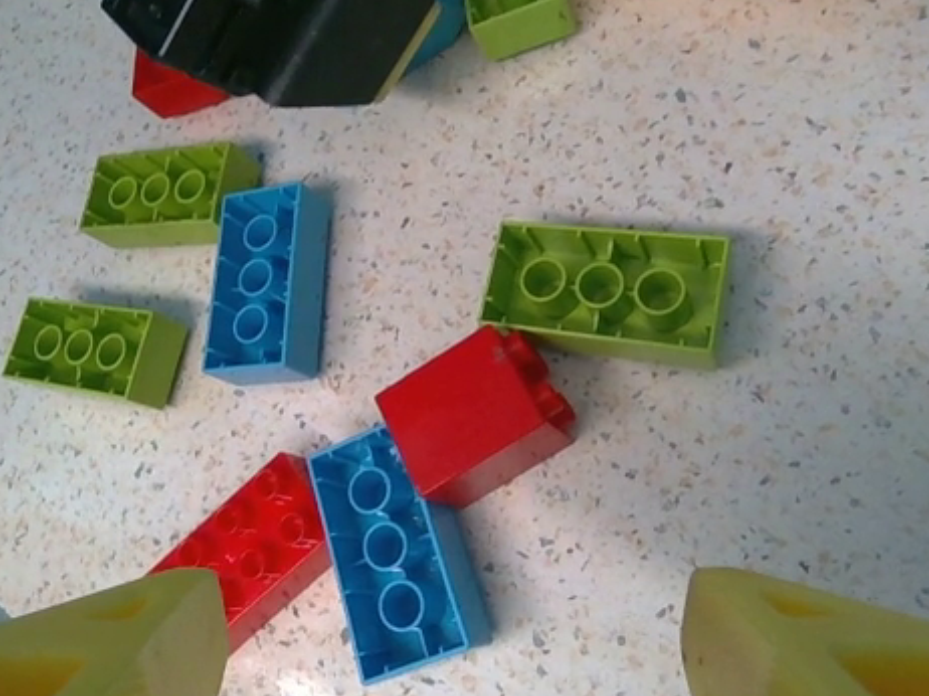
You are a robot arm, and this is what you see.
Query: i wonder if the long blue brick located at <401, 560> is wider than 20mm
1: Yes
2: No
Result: 1
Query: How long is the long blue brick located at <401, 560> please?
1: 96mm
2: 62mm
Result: 2
